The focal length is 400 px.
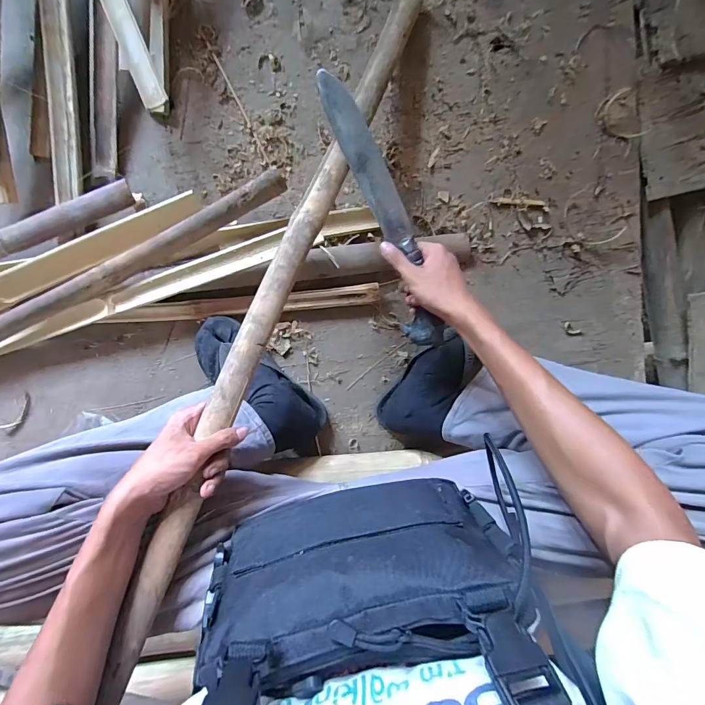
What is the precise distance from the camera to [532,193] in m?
0.640

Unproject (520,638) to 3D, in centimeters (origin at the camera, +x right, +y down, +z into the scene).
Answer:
(9.5, 16.5, 23.8)

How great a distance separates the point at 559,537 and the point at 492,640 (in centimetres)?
19.6

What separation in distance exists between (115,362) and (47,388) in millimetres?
119

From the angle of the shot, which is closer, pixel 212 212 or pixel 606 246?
pixel 212 212

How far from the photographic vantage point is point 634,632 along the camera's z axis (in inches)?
10.19

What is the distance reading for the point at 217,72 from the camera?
0.572 m

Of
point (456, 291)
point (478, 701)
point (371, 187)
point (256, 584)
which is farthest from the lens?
point (371, 187)

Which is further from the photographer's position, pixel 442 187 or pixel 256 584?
pixel 442 187

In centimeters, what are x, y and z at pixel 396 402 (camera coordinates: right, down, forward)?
(6.3, 7.5, 61.3)

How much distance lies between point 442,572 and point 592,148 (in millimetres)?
662

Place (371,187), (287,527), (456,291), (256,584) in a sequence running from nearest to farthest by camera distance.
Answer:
(256,584) < (287,527) < (456,291) < (371,187)

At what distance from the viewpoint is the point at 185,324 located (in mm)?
605

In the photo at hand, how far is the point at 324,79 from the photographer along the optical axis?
0.477 metres

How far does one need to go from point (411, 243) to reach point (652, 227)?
478mm

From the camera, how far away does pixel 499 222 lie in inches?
25.35

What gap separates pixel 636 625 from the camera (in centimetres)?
26.0

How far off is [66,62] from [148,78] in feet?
0.435

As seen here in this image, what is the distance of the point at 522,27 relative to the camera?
60.6 centimetres

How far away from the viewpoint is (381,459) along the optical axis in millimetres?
619

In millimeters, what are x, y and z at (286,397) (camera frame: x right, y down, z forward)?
(-97, 64, 558)

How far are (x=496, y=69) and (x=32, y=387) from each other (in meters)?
0.875

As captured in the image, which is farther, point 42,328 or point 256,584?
point 42,328
